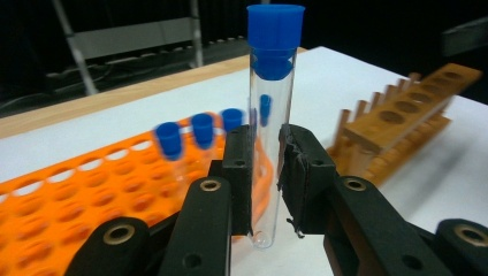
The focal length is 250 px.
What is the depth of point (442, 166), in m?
0.30
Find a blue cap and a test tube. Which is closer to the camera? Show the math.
Blue cap: pixel (168, 129), depth ~ 14.6 cm
Test tube: pixel (275, 20), depth ~ 5.9 cm
Depths: 5.9 < 14.6
Answer: test tube
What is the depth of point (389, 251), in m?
0.05
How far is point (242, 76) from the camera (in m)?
0.47
